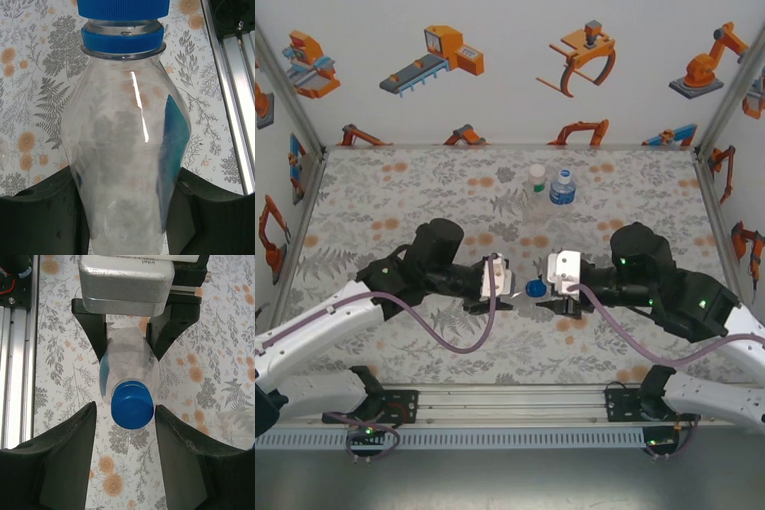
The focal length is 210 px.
> Estimate how far the blue cap at pixel (x=132, y=404) sits to the left or right of the gripper tips. (Unit: cm) Tell me briefly.
Should be 0.5 centimeters right.
